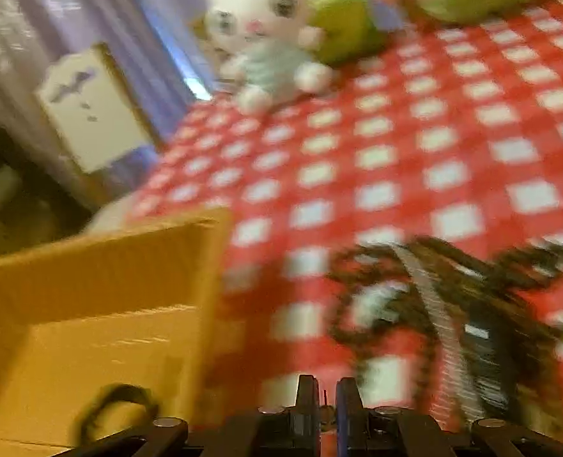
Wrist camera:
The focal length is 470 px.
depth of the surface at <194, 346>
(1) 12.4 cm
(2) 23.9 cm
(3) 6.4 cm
2
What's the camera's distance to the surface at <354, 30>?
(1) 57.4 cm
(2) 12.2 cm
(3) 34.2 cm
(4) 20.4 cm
1
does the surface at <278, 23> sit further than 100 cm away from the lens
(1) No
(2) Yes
1
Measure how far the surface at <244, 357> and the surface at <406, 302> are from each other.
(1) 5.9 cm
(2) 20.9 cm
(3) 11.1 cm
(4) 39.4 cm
3
